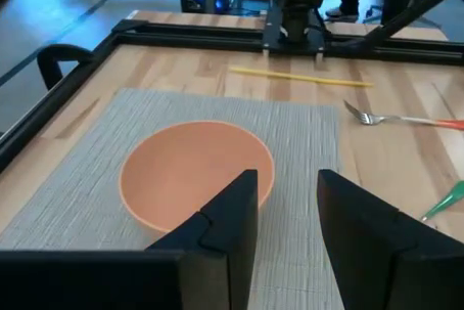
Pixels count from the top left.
[request] tool tip to the green handle seen at (x=460, y=191), in tool frame
A rough figure will do.
[reply] The green handle seen at (x=460, y=191) is 0.23 m to the right, 0.15 m down and 0.25 m forward.
[request] If I'm looking through this camera, how far away is the fork seen at (x=367, y=119)? A rough figure will do.
[reply] The fork seen at (x=367, y=119) sits about 0.51 m away.
[request] Estimate how far the bowl seen at (x=179, y=168) sits to the left or right of the gripper tips. A rough figure will do.
[reply] It comes to 0.10 m to the left.
[request] For the next grasp on the fork seen at (x=367, y=119), shift left or shift right?
[reply] My answer: right.
[request] Compute the distance along the gripper's forward axis from the finger tips to the bowl seen at (x=179, y=168). A rough figure will do.
[reply] I'd say 0.24 m.
